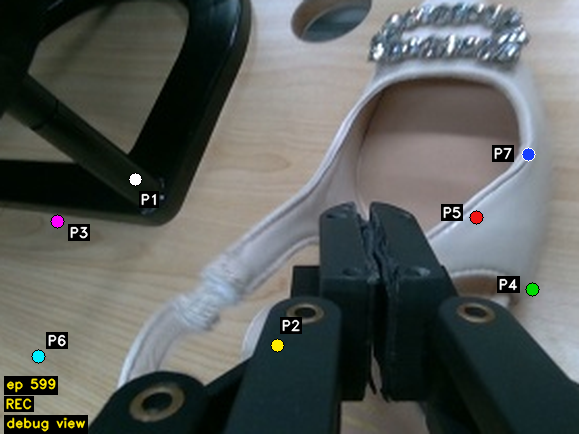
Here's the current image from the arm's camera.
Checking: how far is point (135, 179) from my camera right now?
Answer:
21.8 centimetres.
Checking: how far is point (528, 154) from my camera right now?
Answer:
13.7 centimetres.
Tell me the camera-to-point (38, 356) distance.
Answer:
23.2 centimetres.
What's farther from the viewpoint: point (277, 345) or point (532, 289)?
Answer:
Point (532, 289).
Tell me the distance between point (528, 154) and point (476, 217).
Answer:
2.9 centimetres.
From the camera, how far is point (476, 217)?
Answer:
13.0 centimetres.
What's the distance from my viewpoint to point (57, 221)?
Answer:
27.4 centimetres.
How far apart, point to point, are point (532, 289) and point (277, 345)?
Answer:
12.3 centimetres.
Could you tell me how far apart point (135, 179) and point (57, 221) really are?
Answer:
8.7 centimetres.
